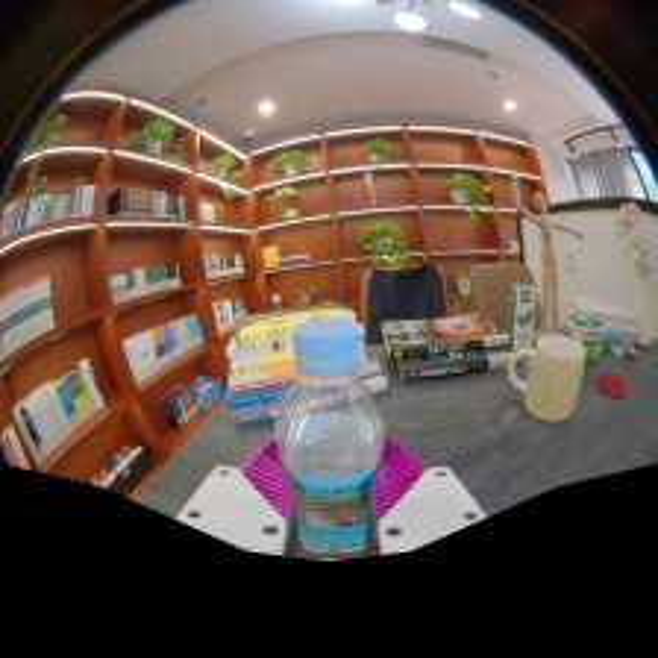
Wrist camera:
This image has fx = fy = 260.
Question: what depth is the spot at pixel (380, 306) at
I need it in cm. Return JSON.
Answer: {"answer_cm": 105.6}

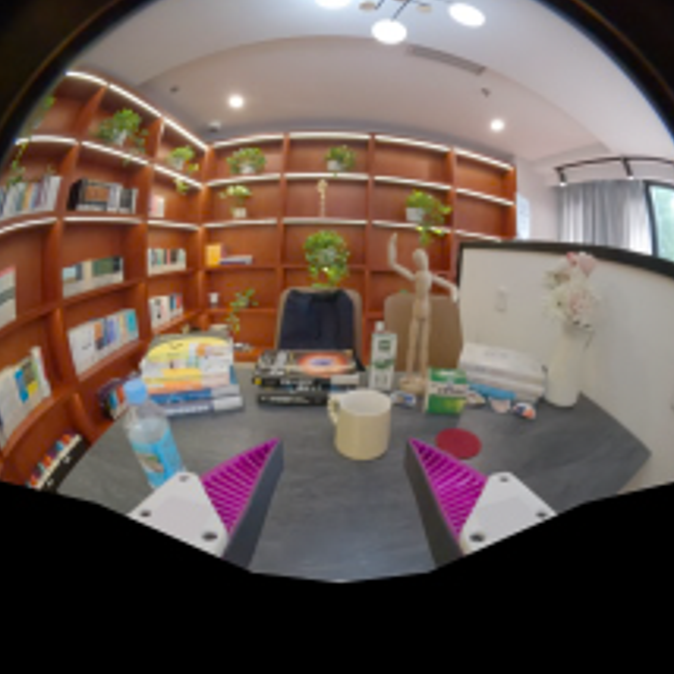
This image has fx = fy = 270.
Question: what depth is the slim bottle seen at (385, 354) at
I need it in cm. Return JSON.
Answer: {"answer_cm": 61.2}

